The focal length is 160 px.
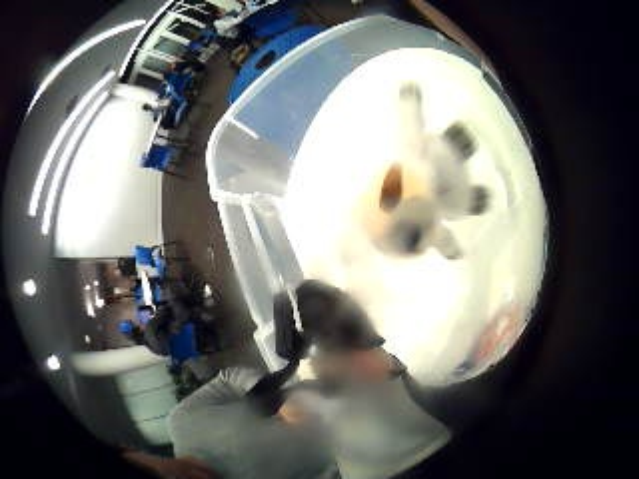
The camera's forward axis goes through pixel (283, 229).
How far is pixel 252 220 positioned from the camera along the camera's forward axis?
145 mm

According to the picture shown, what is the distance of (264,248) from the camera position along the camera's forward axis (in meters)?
0.138

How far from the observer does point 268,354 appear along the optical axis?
96mm

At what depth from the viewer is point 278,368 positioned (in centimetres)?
9.3

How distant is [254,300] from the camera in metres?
0.116

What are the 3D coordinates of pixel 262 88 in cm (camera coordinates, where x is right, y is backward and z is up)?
(-2.1, -12.1, 14.2)

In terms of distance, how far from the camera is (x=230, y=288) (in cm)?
169.4

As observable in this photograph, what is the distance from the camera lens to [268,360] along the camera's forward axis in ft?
0.313

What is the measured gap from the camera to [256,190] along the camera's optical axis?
17.5cm

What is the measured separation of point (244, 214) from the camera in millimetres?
147
